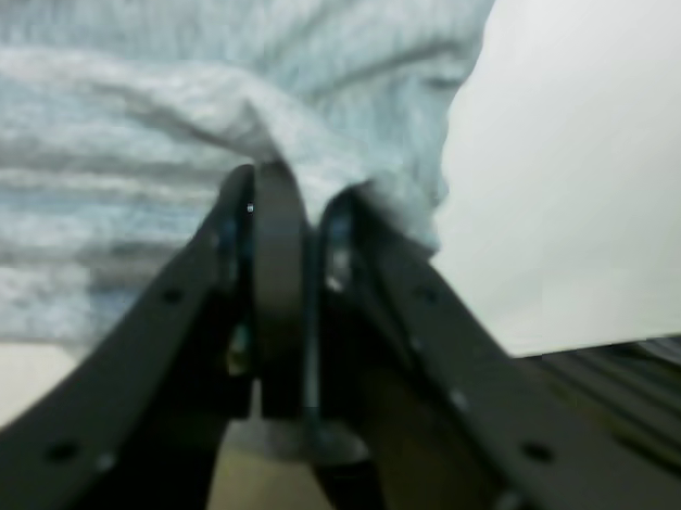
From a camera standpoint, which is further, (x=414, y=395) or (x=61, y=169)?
(x=61, y=169)

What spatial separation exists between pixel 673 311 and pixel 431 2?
172 mm

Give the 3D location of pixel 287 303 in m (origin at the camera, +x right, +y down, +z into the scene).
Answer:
(-0.008, 0.008, 0.094)

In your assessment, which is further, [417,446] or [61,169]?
[61,169]

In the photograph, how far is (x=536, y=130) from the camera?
20.7 centimetres

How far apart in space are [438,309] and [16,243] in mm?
110

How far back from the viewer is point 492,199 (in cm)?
20.9

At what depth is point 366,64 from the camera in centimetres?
16.8

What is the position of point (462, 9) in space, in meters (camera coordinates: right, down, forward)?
(0.036, -0.073, 0.174)

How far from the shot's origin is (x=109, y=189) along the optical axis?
0.484ft

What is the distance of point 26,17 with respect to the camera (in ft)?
0.464

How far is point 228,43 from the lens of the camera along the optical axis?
15.7 cm

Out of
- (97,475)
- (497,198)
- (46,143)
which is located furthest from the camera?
(497,198)

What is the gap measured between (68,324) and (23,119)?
0.052 metres

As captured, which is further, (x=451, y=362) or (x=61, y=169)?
(x=61, y=169)

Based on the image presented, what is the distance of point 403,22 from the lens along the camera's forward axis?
0.550 ft

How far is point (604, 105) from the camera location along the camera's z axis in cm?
21.4

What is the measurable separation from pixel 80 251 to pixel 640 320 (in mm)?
216

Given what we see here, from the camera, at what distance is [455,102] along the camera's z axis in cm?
19.5

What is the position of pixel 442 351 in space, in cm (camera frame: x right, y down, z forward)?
(1.2, 1.2, 7.4)

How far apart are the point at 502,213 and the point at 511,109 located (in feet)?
0.119

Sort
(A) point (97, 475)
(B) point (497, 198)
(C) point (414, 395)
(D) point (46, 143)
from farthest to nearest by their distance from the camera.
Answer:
(B) point (497, 198) → (D) point (46, 143) → (C) point (414, 395) → (A) point (97, 475)

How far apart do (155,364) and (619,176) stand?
0.204 meters
